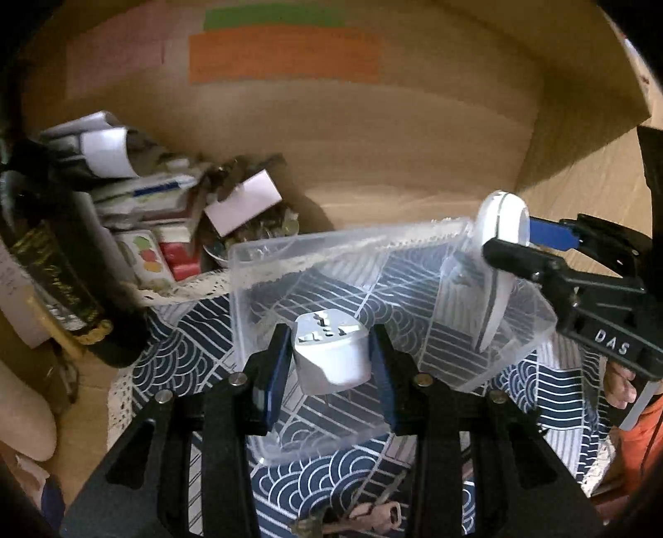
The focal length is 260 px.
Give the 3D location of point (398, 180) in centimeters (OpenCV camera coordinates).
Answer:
(9.3, -12.2, 33.3)

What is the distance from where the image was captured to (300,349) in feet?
0.352

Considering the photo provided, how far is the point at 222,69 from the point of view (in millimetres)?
185

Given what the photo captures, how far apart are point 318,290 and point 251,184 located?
0.127 m

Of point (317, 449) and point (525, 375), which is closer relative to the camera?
point (317, 449)

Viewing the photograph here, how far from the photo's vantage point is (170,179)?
0.549 feet

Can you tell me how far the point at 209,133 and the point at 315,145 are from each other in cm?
12.4

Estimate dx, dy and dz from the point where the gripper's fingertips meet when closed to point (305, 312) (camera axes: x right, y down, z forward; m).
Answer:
(-0.025, 0.009, 0.114)

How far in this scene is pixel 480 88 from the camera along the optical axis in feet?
0.800

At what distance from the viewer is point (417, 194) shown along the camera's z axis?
1.168ft

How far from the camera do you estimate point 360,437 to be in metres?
0.102

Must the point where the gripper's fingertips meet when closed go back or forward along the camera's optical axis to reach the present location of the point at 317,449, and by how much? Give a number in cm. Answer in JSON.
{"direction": "back", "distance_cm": 3.4}

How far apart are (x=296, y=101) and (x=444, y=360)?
305 millimetres

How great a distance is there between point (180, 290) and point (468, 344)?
0.293 m

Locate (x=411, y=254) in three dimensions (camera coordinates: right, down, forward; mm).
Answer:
(102, -17, 316)

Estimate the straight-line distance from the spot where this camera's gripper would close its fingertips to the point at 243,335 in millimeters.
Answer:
53

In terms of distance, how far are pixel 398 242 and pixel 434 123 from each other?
17.2cm

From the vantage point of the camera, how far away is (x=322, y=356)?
107 mm

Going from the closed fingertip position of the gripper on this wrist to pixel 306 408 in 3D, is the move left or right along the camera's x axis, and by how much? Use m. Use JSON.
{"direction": "left", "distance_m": 0.020}

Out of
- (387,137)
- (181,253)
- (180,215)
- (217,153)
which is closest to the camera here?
(180,215)

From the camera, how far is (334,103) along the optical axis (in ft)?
0.796

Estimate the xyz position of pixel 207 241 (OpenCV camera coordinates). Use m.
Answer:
(-0.126, -0.026, 0.236)

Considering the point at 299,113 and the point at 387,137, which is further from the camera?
the point at 387,137

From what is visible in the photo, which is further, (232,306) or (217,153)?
(217,153)

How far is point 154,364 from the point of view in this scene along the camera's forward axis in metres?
0.176

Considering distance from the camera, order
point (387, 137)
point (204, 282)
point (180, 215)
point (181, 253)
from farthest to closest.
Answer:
point (387, 137)
point (204, 282)
point (181, 253)
point (180, 215)

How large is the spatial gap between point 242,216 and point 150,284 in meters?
0.118
